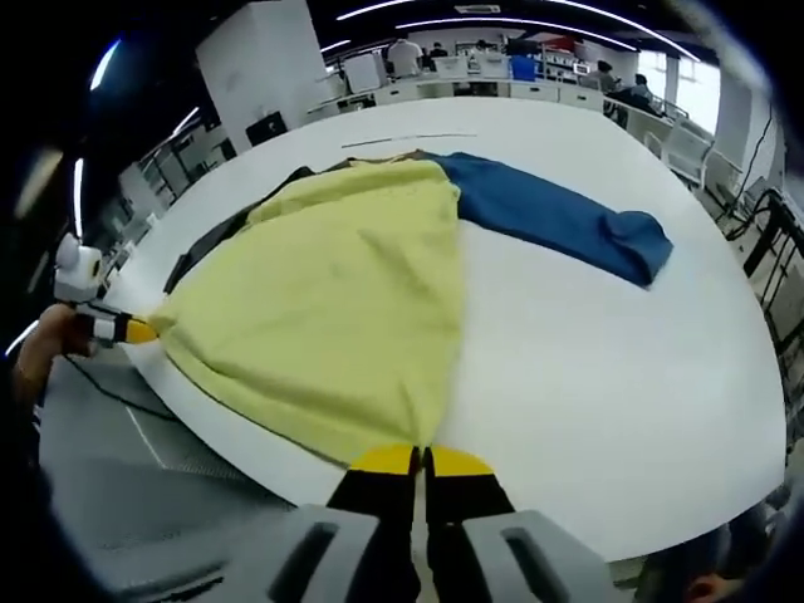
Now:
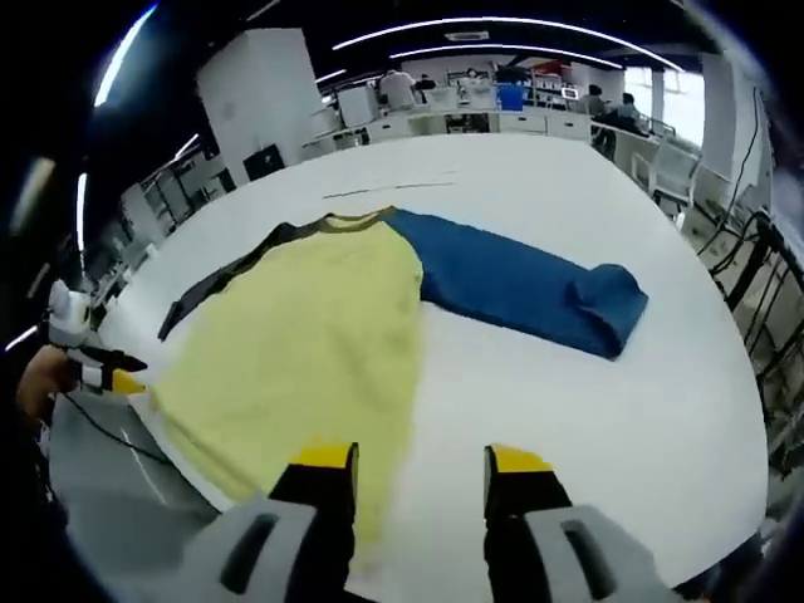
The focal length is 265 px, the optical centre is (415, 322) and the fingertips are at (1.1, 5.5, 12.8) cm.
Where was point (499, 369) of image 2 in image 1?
[543, 283]
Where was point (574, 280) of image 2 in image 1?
[605, 218]
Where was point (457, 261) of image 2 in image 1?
[492, 190]
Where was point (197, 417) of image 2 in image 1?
[216, 337]
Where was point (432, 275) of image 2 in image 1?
[468, 198]
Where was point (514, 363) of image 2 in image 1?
[557, 279]
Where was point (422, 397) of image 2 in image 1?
[468, 302]
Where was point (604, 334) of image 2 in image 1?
[636, 266]
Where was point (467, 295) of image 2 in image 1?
[504, 217]
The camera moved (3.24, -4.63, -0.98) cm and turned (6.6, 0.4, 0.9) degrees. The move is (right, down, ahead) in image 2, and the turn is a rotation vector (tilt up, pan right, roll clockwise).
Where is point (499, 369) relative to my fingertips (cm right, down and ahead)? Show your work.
In image 1: (543, 283)
Lens distortion: too large to triangulate
Depth: about 19.5 cm
Right of the camera: about 6.5 cm
Down from the camera: about 3.6 cm
From the fingertips = (right, down, depth) - fingertips = (6.5, 3.6, 19.5) - (1.1, 5.5, 12.8) = (5.4, -1.9, 6.7) cm
Between the fingers? no
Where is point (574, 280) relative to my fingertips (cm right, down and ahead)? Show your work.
In image 1: (605, 218)
Lens distortion: too large to triangulate
Depth: about 23.5 cm
Right of the camera: about 16.3 cm
Down from the camera: about -4.3 cm
From the fingertips = (right, down, depth) - fingertips = (16.3, -4.3, 23.5) - (1.1, 5.5, 12.8) = (15.2, -9.8, 10.7) cm
Between the fingers? no
